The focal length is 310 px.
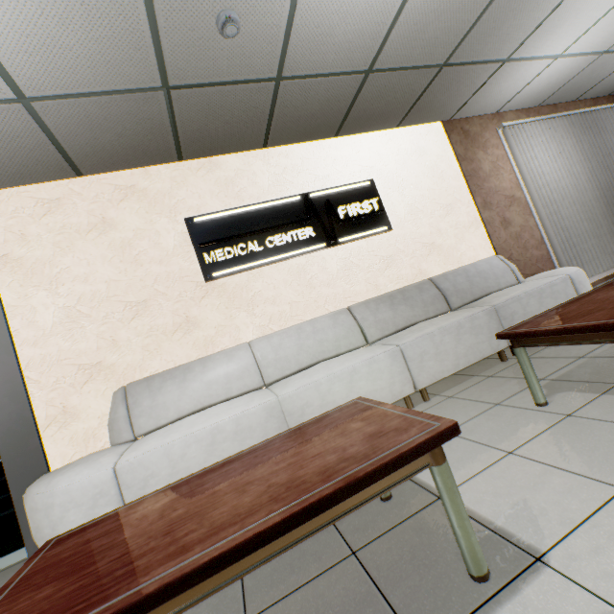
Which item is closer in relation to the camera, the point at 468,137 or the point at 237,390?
the point at 237,390

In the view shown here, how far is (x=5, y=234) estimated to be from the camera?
9.64ft

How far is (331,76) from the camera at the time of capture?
10.1ft

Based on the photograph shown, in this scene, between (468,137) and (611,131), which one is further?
(611,131)

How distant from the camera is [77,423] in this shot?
9.31 feet

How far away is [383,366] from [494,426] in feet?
3.12

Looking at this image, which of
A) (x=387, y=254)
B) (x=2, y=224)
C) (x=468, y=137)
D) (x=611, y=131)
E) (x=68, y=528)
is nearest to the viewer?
(x=68, y=528)

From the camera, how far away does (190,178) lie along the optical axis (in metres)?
3.51

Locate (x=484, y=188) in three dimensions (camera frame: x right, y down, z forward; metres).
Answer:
(2.70, -1.80, 4.66)

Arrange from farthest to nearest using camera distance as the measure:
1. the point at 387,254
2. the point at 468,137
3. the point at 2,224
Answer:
the point at 468,137 > the point at 387,254 > the point at 2,224

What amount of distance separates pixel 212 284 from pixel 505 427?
289 centimetres

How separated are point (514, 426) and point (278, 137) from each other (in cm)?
368

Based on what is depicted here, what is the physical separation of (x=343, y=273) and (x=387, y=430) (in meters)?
2.77

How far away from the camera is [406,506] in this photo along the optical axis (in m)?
1.56

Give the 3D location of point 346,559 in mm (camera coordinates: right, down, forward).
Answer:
(175, 1114, 1353)

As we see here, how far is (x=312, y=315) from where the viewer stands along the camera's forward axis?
3.62 m

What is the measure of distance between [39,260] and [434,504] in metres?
3.81

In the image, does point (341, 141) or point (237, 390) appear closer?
point (237, 390)

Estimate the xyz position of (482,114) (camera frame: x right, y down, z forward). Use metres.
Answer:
(2.80, -3.07, 4.90)

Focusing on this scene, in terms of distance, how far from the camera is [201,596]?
0.83 metres

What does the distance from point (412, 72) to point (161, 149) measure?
9.35 ft

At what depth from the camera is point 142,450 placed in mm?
2189

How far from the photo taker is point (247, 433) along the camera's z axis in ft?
7.73
